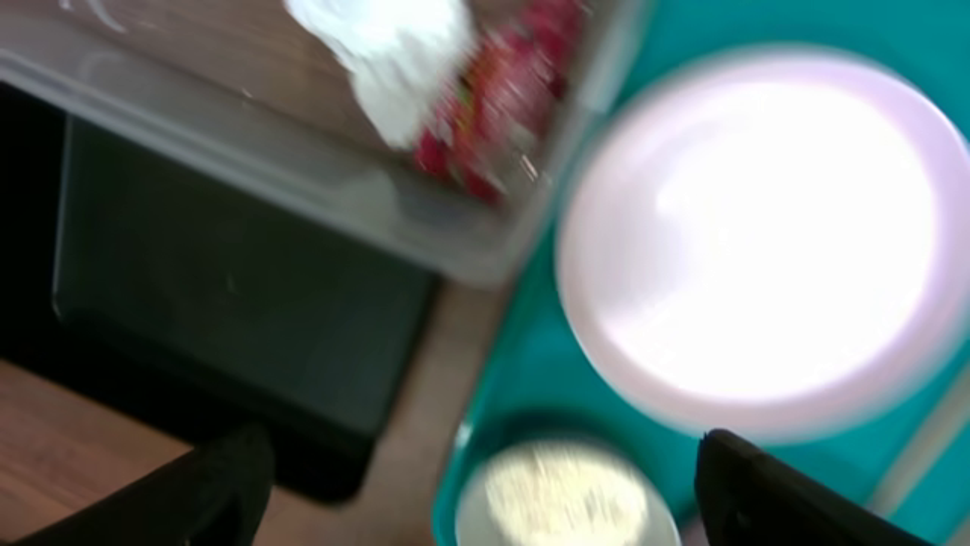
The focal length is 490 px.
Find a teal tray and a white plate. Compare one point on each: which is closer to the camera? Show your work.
Teal tray: pixel (543, 395), depth: about 30.2 cm
White plate: pixel (763, 266), depth: about 25.6 cm
Compare the depths: 25.6 < 30.2
Answer: white plate
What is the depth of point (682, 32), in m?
0.235
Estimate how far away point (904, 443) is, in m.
0.271
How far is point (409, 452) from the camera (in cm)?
33.0
